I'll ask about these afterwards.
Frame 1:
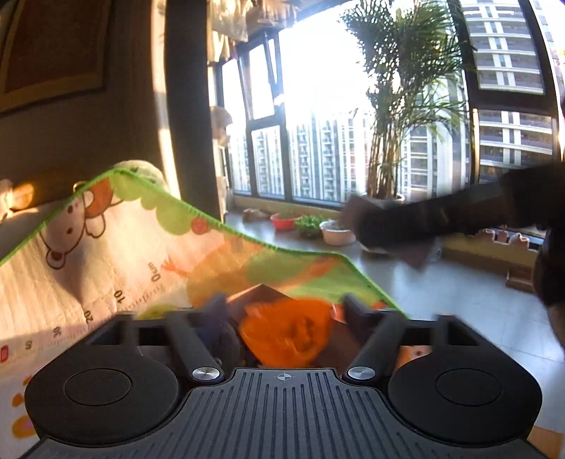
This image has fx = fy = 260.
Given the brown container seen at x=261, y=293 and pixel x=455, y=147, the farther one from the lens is pixel x=455, y=147.
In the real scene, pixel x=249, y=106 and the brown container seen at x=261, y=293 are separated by 3.29 m, point to point.
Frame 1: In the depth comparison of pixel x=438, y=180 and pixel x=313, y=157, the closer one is pixel x=438, y=180.
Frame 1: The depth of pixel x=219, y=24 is 1.39 m.
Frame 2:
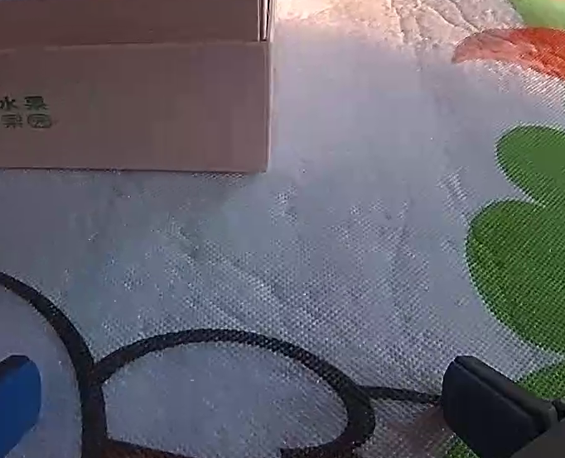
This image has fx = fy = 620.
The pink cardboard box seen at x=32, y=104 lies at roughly 0.20 m from the camera.
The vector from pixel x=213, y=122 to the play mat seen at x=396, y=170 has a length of 0.07 m.
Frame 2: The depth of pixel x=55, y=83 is 0.19 m.
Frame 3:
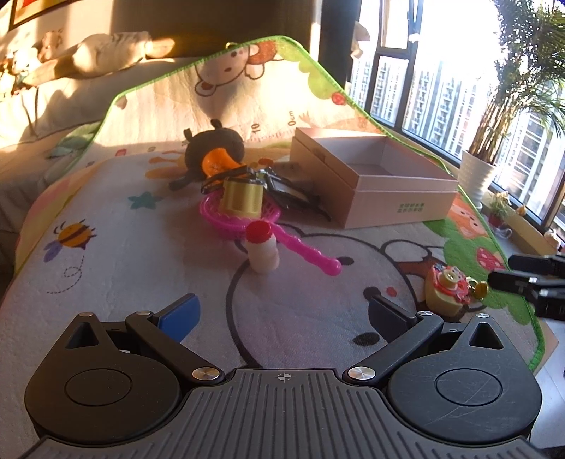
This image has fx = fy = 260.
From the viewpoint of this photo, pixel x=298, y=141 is 0.40 m away.
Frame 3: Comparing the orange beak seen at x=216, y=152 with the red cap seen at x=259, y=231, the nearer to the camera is the red cap.
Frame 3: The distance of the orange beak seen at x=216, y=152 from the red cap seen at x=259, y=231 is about 0.16 m.
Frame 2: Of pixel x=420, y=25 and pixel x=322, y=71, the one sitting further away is pixel x=420, y=25.
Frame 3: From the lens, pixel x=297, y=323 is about 0.19 m away.
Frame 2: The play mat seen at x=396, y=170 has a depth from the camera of 0.23 m.
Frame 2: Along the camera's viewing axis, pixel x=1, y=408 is 0.11 m out.
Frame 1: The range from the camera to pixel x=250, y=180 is 3.56 m.
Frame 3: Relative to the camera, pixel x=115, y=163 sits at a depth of 0.39 m.
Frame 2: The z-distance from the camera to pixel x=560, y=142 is 0.24 m.
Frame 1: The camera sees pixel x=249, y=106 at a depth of 3.13 m.
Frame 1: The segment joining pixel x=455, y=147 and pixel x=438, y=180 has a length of 0.31 m.
